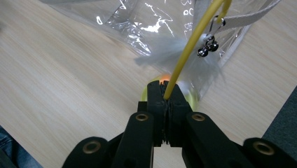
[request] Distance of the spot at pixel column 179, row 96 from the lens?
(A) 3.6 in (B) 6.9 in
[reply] A
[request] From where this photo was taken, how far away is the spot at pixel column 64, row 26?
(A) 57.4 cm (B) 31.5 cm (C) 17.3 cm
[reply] B
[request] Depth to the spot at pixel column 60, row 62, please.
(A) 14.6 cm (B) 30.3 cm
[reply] B
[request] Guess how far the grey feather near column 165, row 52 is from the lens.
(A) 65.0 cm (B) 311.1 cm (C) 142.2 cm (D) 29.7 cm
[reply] D
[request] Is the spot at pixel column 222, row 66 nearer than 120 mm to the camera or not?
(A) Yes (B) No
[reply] B
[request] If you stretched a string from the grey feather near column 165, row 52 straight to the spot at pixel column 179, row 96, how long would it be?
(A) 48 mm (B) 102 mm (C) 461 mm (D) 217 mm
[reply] D
